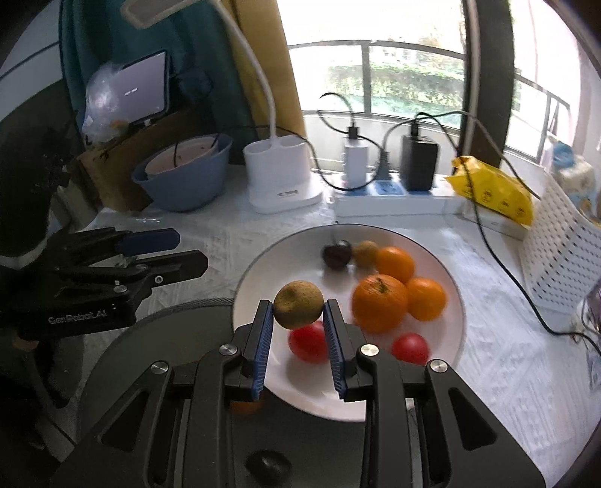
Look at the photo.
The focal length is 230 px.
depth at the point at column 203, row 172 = 0.273 m.
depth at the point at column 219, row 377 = 0.062 m.
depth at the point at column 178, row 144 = 0.333 m.
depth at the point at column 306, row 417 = 0.124 m.
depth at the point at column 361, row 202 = 0.267 m.
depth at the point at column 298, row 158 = 0.305 m.
